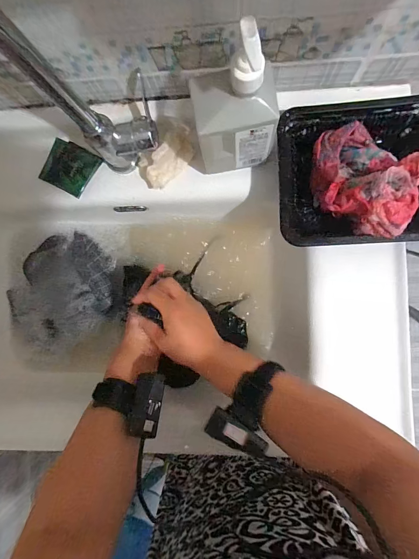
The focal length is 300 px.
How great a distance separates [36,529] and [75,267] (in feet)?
1.203

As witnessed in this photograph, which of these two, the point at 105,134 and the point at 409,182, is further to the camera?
the point at 105,134

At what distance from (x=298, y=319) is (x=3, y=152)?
0.560 meters

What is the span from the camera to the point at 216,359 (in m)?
0.374

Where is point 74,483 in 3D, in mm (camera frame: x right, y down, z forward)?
(-145, 219, 324)

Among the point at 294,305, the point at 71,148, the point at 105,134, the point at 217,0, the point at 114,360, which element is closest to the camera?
the point at 217,0

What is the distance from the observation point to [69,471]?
0.328 metres

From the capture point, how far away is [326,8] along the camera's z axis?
289mm

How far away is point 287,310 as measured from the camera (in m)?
0.519

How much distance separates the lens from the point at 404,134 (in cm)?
39.5

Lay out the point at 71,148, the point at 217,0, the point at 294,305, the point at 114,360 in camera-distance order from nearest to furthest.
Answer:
the point at 217,0, the point at 114,360, the point at 71,148, the point at 294,305

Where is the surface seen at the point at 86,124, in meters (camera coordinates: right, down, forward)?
(-0.140, -0.177, 0.344)

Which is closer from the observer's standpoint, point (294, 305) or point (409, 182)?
point (409, 182)

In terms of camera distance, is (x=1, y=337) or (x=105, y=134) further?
(x=1, y=337)

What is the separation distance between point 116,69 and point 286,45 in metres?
0.199

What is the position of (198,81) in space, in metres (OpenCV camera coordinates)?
(-0.011, -0.205, 0.313)

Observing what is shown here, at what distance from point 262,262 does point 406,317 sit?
229mm

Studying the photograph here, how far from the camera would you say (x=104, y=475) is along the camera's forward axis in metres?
0.335

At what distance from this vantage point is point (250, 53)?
228mm

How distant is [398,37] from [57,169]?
1.495 feet

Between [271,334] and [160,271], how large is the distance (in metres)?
0.220

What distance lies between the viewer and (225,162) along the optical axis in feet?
1.323

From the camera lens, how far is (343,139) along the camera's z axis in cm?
36.5
